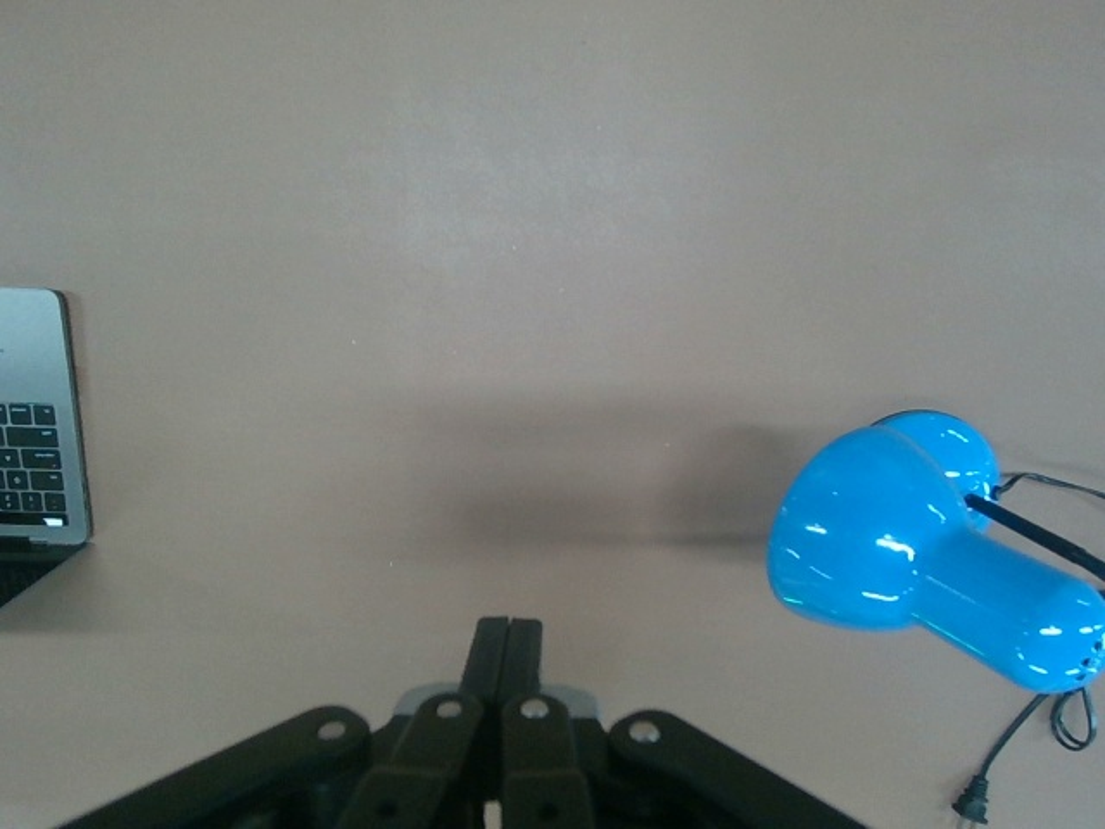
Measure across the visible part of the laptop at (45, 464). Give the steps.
True span ≈ 22.8 cm
Edge pixels: (45, 289), (45, 574)
Apparent span = 574 − 289 = 285 px
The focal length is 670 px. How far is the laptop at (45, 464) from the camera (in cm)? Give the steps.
Distance from the camera = focal length × true span ÷ apparent span = 670 × 22.8 ÷ 285 = 53.6 cm
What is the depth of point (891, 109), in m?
0.507
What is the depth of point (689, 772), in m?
0.099
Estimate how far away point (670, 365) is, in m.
0.544
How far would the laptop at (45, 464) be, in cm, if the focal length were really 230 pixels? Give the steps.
Distance from the camera = focal length × true span ÷ apparent span = 230 × 22.8 ÷ 285 = 18.4 cm
